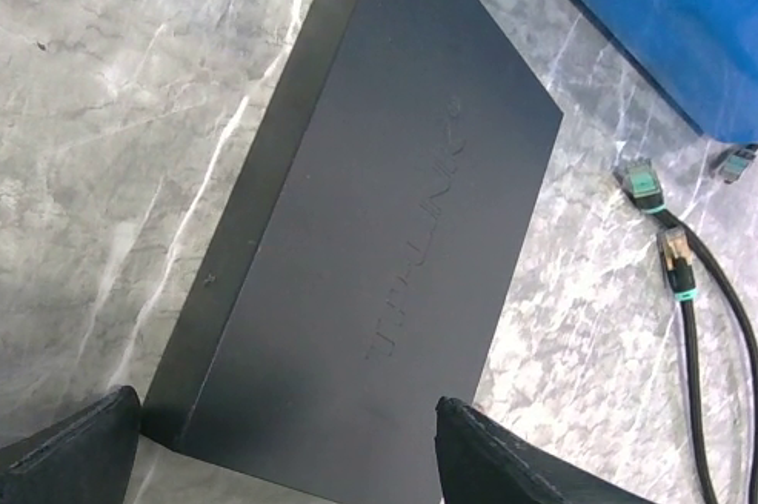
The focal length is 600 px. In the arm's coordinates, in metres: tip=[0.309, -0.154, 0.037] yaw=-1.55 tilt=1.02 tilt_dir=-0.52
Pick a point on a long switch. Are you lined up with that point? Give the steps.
Long switch: pixel (379, 255)
Spot straight below the gripper: (283, 407)
Gap right in the picture ~ 0.032 m
Gap up in the picture ~ 0.038 m
Picture right, in the arm's axes = (cos(yaw), sin(yaw)) = (cos(-1.55), sin(-1.55)) = (0.021, -1.000)
Picture up, in the arm's axes = (-sin(yaw), cos(yaw)) = (1.000, 0.021)
Move = gap right * picture right + gap up * picture up = 0.032 * (0.021, -1.000) + 0.038 * (1.000, 0.021) = (0.039, -0.031) m
New position = tip + move = (0.309, -0.154) + (0.039, -0.031) = (0.348, -0.185) m
Length of the move = sqrt(0.039**2 + (-0.031)**2) = 0.050 m
Lined up (within 0.02 m)? 0.050 >= 0.02, so no
